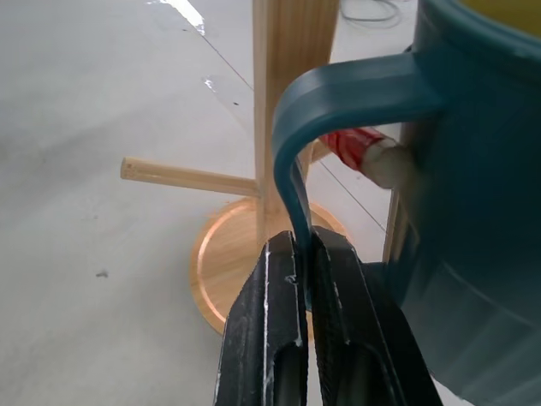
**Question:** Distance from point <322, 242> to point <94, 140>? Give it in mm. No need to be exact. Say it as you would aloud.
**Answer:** Two hundred ninety-nine millimetres.

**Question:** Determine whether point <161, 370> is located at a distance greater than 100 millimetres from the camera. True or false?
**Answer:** True.

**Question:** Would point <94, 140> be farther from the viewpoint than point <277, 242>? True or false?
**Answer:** True.

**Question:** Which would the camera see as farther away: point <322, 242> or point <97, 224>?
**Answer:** Point <97, 224>.

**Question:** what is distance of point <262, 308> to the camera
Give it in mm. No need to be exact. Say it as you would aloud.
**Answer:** Sixty-five millimetres.

